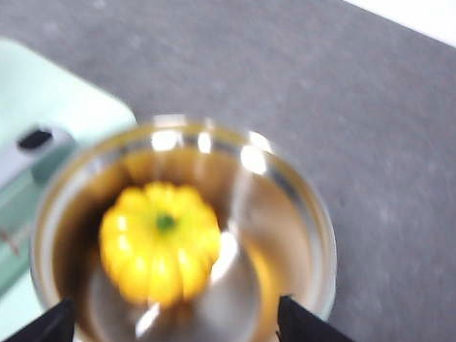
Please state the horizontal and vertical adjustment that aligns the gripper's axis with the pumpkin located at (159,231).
Move 1.0 cm left and 3.6 cm down.

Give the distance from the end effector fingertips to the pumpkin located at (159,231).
My estimate: 14.2 cm.

